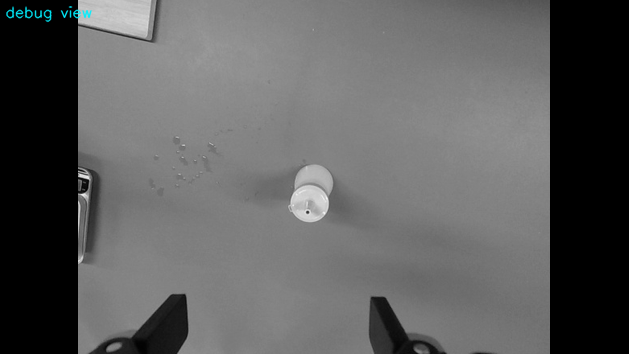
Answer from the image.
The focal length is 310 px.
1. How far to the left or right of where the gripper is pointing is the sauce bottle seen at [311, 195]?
For the sauce bottle seen at [311, 195]: 2.6 centimetres to the right.
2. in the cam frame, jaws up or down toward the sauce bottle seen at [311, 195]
Direction: up.
